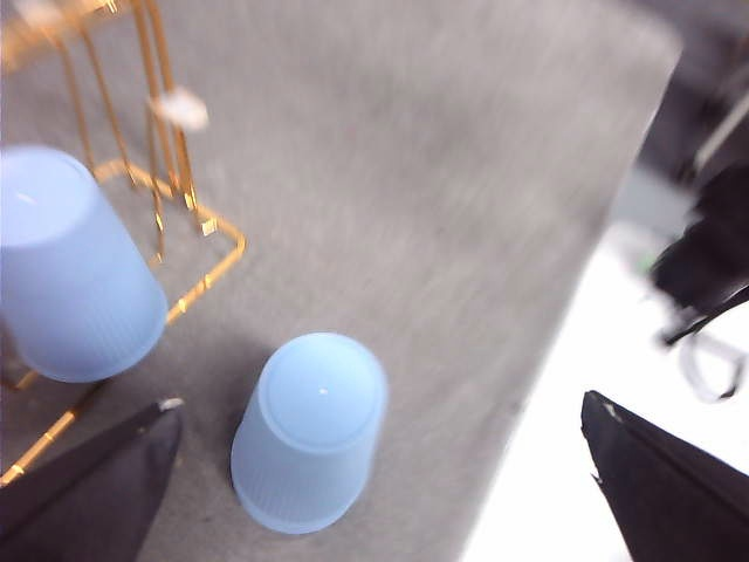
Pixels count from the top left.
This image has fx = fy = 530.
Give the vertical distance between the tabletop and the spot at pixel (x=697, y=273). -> approximately 3.8 centimeters
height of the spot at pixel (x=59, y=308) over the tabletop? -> approximately 10.9 centimeters
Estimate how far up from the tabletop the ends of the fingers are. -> approximately 23.4 centimeters
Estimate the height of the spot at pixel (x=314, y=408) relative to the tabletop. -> approximately 12.9 centimeters
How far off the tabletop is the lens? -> approximately 35.2 centimeters
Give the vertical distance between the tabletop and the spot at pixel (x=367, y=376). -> approximately 12.9 centimeters
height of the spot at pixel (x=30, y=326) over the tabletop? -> approximately 9.8 centimeters
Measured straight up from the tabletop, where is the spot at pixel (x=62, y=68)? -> approximately 0.0 centimeters
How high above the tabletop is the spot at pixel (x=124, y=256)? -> approximately 11.2 centimeters
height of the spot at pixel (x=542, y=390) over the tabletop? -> approximately 0.0 centimeters
